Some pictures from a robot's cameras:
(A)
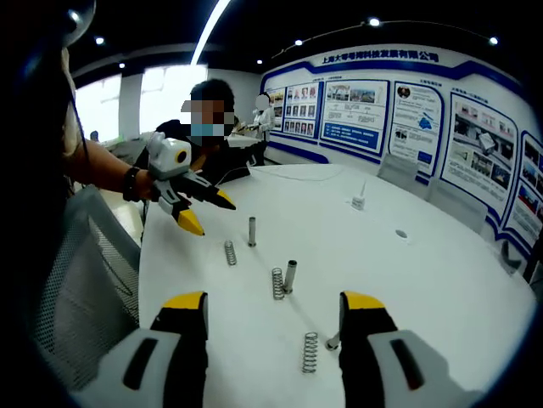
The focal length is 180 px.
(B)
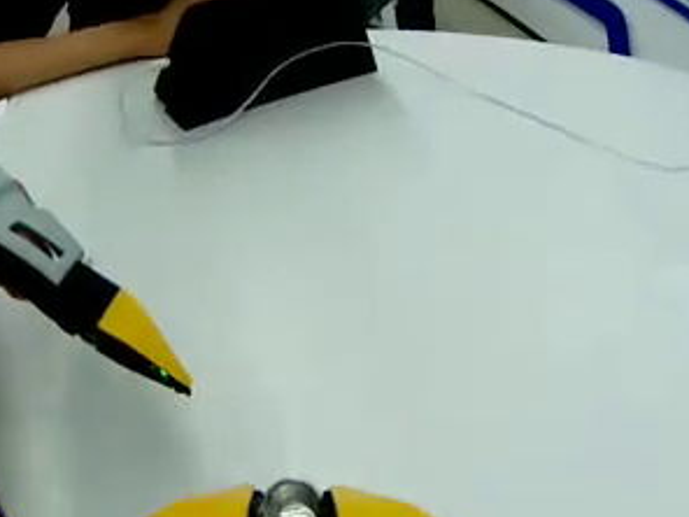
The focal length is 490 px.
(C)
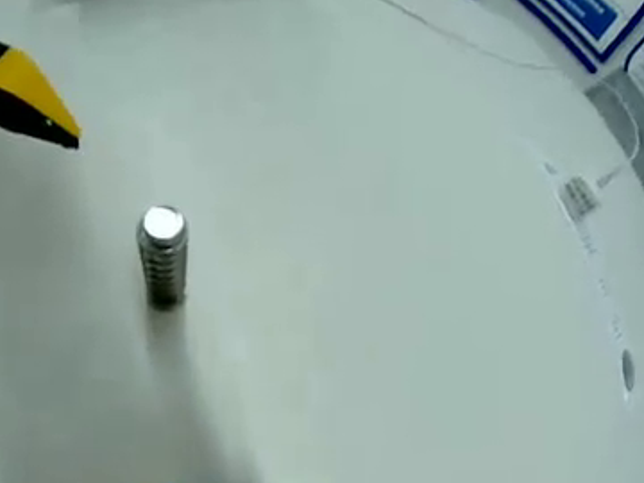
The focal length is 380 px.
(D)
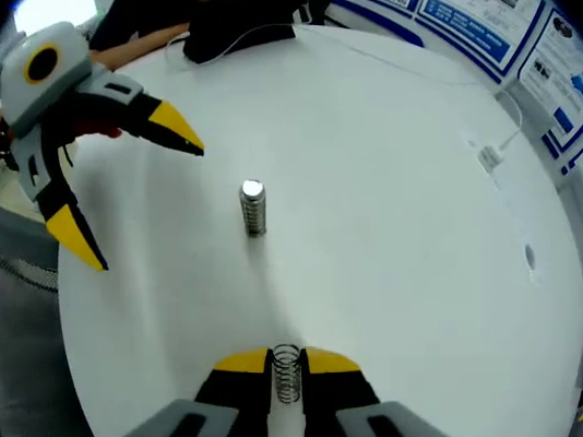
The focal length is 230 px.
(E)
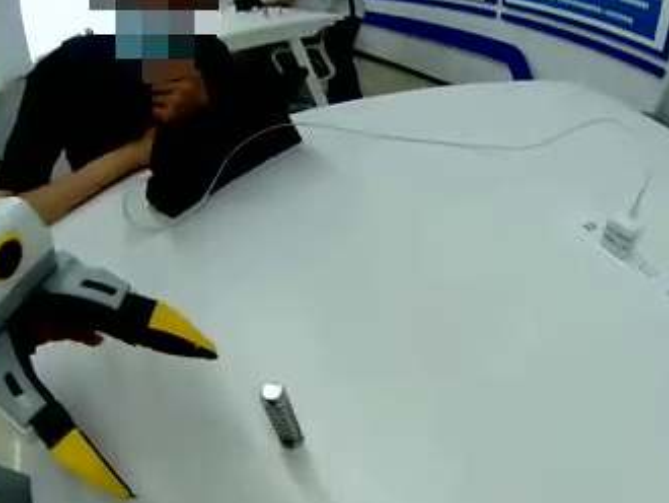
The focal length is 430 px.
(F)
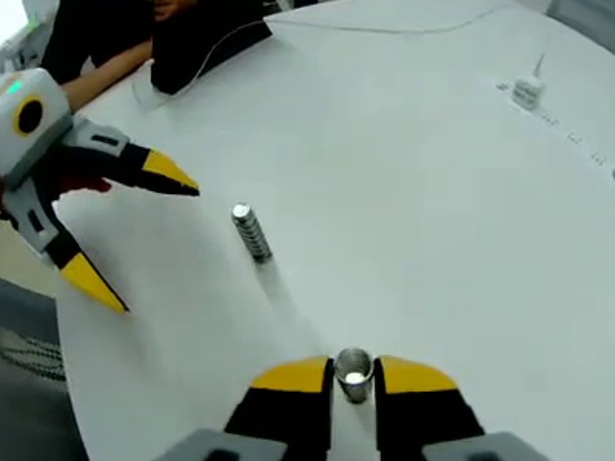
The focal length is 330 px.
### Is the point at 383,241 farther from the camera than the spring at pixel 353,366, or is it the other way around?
the point at 383,241

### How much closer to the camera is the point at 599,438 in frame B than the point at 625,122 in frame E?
0.47 m

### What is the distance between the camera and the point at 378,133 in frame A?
~1.85 m

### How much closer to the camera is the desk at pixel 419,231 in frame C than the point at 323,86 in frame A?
2.16 m

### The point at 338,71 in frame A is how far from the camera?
~2.02 m

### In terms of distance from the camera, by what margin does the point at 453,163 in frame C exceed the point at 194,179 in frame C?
~0.09 m

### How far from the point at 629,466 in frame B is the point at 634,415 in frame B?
~0.04 m

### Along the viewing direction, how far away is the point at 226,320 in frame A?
~0.19 m

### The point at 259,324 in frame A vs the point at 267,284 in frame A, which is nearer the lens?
the point at 259,324 in frame A

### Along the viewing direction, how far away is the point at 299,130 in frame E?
~0.65 m

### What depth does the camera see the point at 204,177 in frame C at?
~0.18 m

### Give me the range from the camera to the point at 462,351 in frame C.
~0.19 m

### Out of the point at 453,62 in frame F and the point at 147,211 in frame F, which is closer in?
the point at 147,211 in frame F

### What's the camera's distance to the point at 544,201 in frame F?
~0.24 m

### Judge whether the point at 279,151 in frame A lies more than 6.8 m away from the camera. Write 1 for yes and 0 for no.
0

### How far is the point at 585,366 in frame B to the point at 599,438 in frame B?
~0.05 m

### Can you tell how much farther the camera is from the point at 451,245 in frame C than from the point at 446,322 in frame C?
~0.03 m

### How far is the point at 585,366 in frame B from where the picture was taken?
~0.27 m

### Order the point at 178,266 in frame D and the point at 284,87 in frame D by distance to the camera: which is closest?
the point at 178,266 in frame D

